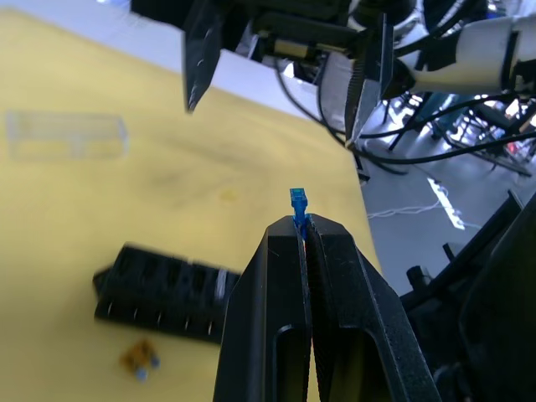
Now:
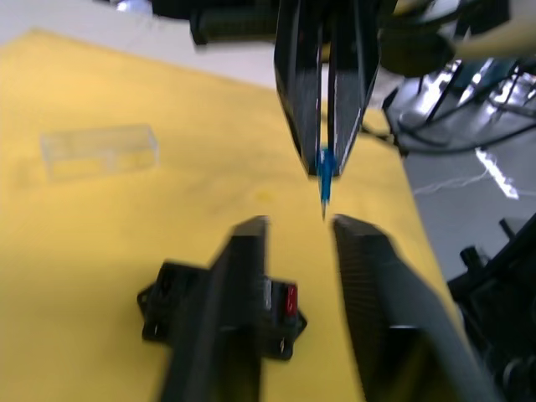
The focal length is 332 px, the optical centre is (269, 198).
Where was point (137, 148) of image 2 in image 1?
[107, 137]
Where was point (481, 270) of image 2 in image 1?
[425, 289]
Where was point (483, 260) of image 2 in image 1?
[426, 279]
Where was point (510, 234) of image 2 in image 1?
[451, 257]
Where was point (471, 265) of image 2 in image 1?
[415, 284]
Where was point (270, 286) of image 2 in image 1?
[225, 276]
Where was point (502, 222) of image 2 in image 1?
[445, 246]
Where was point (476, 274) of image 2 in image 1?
[419, 292]
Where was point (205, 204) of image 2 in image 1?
[170, 197]
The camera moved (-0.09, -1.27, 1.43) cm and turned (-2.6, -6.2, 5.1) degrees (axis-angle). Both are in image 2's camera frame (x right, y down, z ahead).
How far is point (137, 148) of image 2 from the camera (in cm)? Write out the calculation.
In image 1: (107, 137)
Lens distortion: small
Without the rotation = (107, 137) rotated by (2.6, 6.2, -5.1) degrees = (143, 137)
Disparity in y = 137 - 148 = -11 px
Pixels from centre = 137 - 198 = -61 px
Depth = (focal length × move down - pixels from centre × move ahead) / disparity = (332 × (-1.27) - (-61) × 1.43) / (-11) = (-421.64 - (-87.23)) / (-11) = -334.41 / (-11) = 30.4 cm
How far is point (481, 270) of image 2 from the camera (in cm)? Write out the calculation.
In image 1: (425, 289)
Lens distortion: small
Without the rotation = (425, 289) rotated by (2.6, 6.2, -5.1) degrees = (477, 261)
Disparity in y = 261 - 270 = -9 px, too small to triangulate
Depth by eye ≈ 61.6 cm
